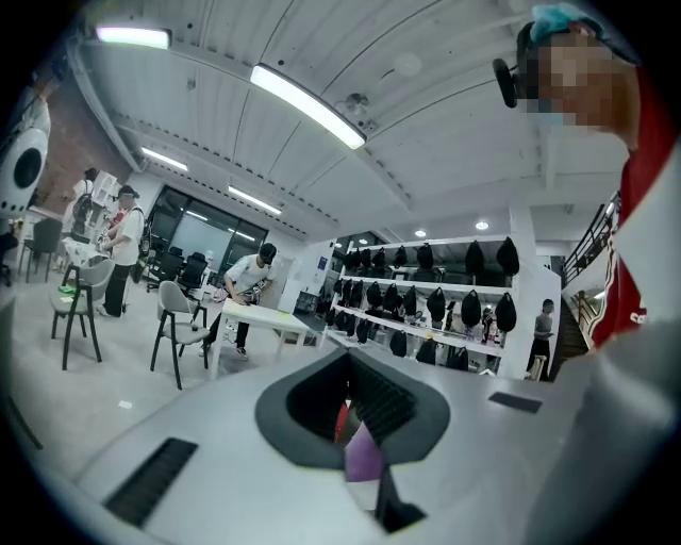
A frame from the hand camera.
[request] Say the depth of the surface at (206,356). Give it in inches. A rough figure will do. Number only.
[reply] 48
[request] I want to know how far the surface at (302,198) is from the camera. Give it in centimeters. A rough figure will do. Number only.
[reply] 320
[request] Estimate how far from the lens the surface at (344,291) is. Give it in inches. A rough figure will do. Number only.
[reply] 81
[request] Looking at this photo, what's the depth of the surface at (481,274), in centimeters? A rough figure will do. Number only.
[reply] 114
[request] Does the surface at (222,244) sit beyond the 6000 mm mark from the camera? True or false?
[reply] False.
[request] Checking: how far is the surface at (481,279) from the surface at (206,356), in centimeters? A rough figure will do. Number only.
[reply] 269
